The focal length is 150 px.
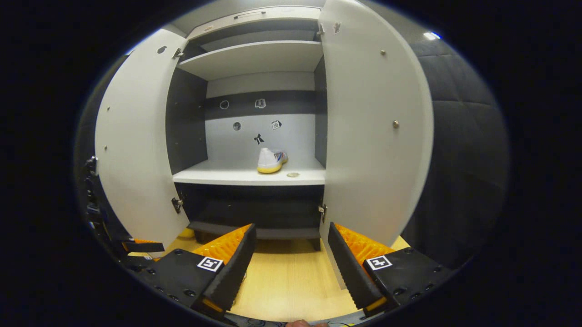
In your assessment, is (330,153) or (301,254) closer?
(330,153)

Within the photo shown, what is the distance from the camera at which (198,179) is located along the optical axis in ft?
1.084

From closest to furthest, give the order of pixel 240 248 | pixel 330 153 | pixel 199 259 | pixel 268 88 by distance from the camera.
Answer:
pixel 199 259
pixel 240 248
pixel 330 153
pixel 268 88

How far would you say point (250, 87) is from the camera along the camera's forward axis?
20.57 inches

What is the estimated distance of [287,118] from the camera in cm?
57.5

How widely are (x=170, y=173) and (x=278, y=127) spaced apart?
1.502ft

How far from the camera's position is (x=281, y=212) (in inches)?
19.38

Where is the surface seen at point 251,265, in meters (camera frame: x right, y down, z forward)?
(-0.123, 0.348, 0.337)

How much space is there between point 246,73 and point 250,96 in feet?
0.431

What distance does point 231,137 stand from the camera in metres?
0.588

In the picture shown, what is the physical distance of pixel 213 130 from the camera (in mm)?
572

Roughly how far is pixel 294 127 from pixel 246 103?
9.49 inches

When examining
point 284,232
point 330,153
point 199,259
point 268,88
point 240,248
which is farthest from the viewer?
point 268,88

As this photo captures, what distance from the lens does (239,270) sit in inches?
2.90

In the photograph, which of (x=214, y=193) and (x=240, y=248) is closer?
(x=240, y=248)

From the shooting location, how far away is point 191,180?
0.333 m

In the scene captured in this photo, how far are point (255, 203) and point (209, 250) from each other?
48.7 centimetres

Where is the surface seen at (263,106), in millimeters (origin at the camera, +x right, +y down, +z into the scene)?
(-116, -285, 554)

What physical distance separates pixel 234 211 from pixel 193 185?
0.635 feet

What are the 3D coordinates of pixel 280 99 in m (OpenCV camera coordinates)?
(-0.047, -0.319, 0.547)

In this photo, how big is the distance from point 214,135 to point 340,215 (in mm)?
615

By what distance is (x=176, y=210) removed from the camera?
1.060 feet
